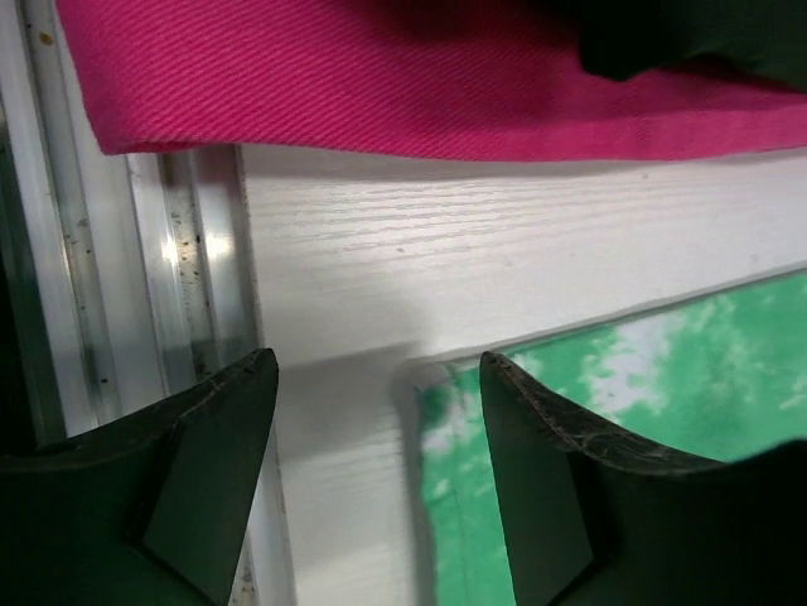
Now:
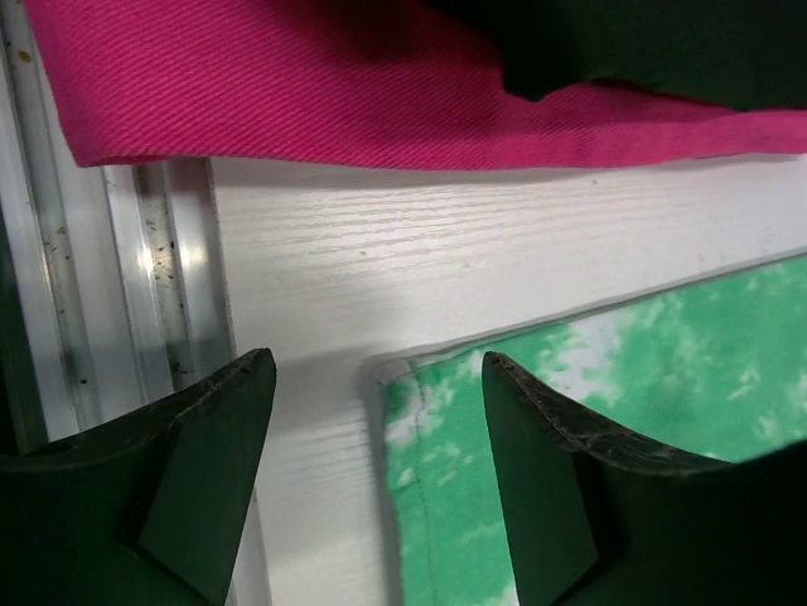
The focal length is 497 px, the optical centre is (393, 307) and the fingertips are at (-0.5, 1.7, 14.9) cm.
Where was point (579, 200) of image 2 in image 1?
[628, 195]
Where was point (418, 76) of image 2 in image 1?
[470, 57]
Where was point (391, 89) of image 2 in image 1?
[441, 71]
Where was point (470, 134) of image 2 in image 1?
[525, 122]
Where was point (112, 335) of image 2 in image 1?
[135, 332]
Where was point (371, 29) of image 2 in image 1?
[421, 5]
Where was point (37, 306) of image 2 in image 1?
[57, 301]
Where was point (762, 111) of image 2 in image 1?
out of view
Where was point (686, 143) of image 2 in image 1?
[754, 133]
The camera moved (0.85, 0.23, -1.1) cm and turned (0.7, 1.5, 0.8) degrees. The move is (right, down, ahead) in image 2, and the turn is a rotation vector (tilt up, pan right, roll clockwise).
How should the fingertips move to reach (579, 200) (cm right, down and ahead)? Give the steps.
Same point in image 1: (628, 195)
Lens distortion: small
Without the rotation = (628, 195) rotated by (-0.7, -1.5, -0.8) degrees = (610, 200)
Disparity in x = 610 - 579 = 31 px
Pixels from centre = 610 - 393 = 217 px
Depth = (focal length * move right - pixels from centre * move ahead) / disparity = (497 * 0.85 - 217 * (-1.1)) / 31 = (422.45 - (-238.7)) / 31 = 661.15 / 31 = 21.3 cm
Right of the camera = (x - centre x) * depth / focal length = (579 - 393) * 21.3 / 497 = 8.0 cm
Down from the camera = (y - centre y) * depth / focal length = (200 - 307) * 21.3 / 497 = -4.6 cm
Offset = (right, down, depth) - fingertips = (8.0, -4.6, 21.3) - (-0.5, 1.7, 14.9) = (8.5, -6.3, 6.4) cm
Between the fingers? no
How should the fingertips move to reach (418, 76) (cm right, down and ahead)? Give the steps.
Same point in image 1: (470, 57)
Lens distortion: small
Without the rotation = (470, 57) rotated by (-0.7, -1.5, -0.8) degrees = (453, 64)
Disparity in x = 453 - 418 = 35 px
Pixels from centre = 453 - 393 = 60 px
Depth = (focal length * move right - pixels from centre * move ahead) / disparity = (497 * 0.85 - 60 * (-1.1)) / 35 = (422.45 - (-66)) / 35 = 488.45 / 35 = 14.0 cm
Right of the camera = (x - centre x) * depth / focal length = (418 - 393) * 14.0 / 497 = 0.7 cm
Down from the camera = (y - centre y) * depth / focal length = (76 - 307) * 14.0 / 497 = -6.5 cm
Offset = (right, down, depth) - fingertips = (0.7, -6.5, 14.0) - (-0.5, 1.7, 14.9) = (1.2, -8.2, -0.9) cm
Between the fingers? no
